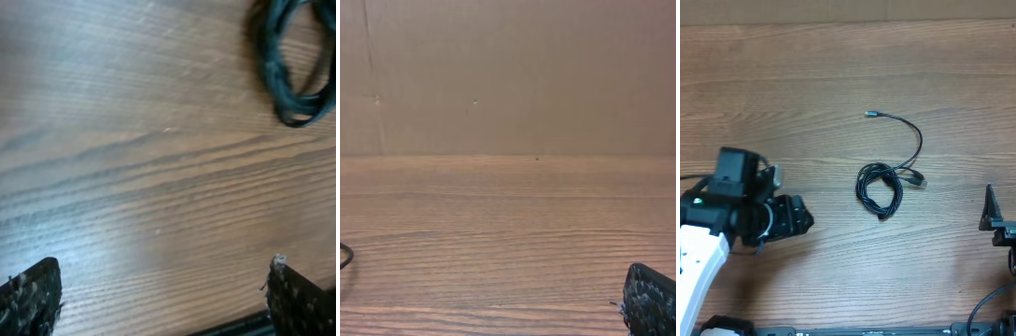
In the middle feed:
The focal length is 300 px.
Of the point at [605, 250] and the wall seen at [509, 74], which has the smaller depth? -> The point at [605, 250].
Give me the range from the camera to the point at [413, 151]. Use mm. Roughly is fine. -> 617 mm.
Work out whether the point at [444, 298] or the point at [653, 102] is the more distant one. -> The point at [653, 102].
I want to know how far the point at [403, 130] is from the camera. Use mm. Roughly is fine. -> 597 mm.
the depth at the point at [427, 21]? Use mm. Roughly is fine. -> 521 mm.
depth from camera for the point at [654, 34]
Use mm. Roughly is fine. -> 569 mm.
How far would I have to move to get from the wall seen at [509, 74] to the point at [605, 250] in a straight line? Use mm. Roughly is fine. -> 354 mm.
